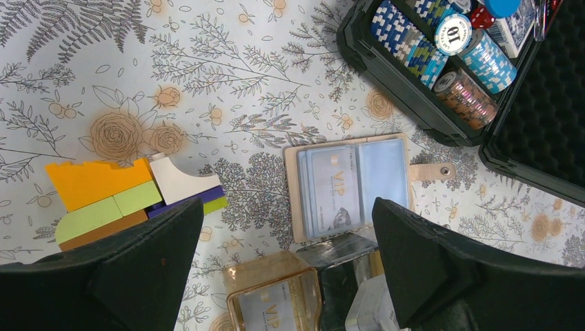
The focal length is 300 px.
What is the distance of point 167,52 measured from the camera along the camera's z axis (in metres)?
0.268

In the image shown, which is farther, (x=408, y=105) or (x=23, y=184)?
(x=408, y=105)

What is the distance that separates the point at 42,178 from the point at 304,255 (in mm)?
241

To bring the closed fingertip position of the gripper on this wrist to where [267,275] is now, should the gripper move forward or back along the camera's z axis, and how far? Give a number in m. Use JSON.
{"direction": "forward", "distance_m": 0.124}

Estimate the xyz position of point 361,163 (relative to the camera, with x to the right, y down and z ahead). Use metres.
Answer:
(0.077, -0.006, 0.338)

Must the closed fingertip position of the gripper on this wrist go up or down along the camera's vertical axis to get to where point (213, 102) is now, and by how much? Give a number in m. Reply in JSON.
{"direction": "up", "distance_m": 0.082}

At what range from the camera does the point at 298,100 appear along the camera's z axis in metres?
0.315

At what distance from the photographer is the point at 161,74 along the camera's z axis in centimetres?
26.7

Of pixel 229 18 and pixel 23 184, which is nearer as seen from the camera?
pixel 23 184

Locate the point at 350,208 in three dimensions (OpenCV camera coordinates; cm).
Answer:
(6.6, 4.7, 34.6)

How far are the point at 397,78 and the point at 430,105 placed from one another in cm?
4.8

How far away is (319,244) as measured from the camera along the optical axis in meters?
0.329

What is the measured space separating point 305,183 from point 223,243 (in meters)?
0.104

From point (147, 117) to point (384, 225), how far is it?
9.01 inches

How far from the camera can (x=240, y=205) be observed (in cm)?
30.1

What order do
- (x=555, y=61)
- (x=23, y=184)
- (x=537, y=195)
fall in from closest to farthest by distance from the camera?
(x=23, y=184), (x=555, y=61), (x=537, y=195)

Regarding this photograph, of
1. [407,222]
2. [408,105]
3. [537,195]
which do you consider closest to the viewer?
[407,222]

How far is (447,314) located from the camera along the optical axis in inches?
3.14

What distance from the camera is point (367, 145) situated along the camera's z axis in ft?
1.107

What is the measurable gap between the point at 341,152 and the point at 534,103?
0.839 feet

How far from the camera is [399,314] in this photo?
117mm

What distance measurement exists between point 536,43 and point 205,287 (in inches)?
18.82

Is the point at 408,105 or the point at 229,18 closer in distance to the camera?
the point at 229,18

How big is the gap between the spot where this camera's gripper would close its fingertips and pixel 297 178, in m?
0.171

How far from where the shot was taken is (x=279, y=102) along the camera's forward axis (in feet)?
1.009

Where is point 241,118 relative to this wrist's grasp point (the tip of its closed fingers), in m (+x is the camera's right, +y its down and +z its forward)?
(-0.050, -0.068, 0.146)

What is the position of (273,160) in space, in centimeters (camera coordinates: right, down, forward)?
(-2.1, -0.9, 31.0)
